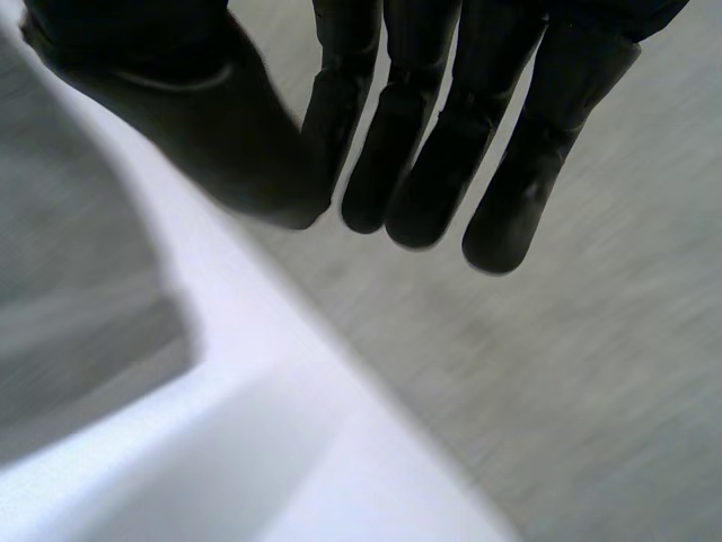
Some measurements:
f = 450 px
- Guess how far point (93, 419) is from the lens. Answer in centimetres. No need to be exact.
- 38 centimetres
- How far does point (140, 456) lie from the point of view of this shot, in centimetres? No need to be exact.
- 37 centimetres
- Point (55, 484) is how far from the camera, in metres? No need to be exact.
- 0.33 metres
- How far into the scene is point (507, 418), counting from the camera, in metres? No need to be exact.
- 0.56 metres
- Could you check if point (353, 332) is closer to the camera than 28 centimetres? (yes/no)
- No
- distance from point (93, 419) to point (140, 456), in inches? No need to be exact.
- 2 inches
